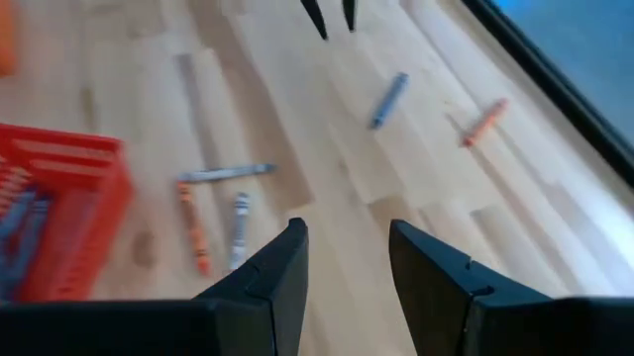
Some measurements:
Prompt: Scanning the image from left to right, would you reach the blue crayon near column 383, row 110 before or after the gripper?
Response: After.

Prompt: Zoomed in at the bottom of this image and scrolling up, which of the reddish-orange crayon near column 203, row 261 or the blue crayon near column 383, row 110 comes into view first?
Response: The reddish-orange crayon.

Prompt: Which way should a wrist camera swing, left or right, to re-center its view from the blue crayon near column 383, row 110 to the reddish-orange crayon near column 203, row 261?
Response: Left.

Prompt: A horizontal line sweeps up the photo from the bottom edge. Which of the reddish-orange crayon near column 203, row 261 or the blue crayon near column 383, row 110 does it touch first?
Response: The reddish-orange crayon.

